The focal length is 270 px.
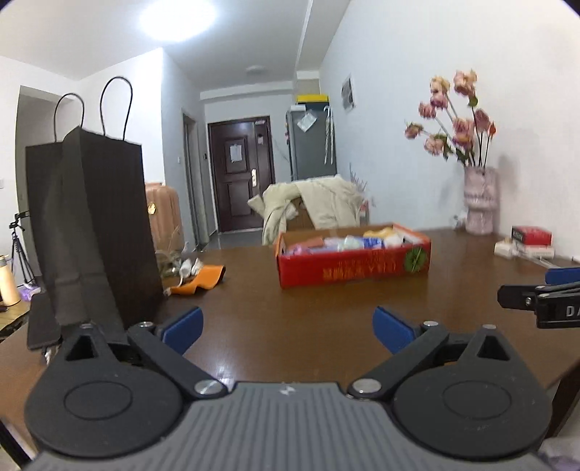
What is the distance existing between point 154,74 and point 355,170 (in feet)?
8.239

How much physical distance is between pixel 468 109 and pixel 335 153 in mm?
2442

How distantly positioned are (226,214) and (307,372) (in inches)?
192.01

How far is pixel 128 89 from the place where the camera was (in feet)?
7.804

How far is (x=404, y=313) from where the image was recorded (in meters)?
0.396

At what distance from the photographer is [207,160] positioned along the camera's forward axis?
4.661 metres

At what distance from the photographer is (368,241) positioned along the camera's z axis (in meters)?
0.618

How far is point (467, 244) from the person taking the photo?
69.2 cm

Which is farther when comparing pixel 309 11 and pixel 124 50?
pixel 124 50

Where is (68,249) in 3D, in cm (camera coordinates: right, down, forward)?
(-29.7, 1.0, 27.3)

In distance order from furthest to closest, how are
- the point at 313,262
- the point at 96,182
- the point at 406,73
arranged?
the point at 406,73 > the point at 313,262 > the point at 96,182

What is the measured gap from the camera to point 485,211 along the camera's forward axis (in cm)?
75.2

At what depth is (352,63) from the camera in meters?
2.002

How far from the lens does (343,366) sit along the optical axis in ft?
0.973

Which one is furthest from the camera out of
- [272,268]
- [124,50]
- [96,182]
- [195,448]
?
[124,50]

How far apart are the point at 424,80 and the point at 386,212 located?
3.373ft

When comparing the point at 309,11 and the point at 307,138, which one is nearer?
the point at 309,11

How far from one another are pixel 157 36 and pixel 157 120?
100.9 centimetres

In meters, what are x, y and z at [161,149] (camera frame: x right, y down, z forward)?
(-1.408, -1.015, 2.606)

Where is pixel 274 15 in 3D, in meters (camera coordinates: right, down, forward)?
(-0.151, -2.314, 2.037)

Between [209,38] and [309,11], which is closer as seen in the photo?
[309,11]

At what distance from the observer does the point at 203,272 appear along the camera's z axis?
609mm

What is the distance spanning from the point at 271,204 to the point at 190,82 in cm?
350.9
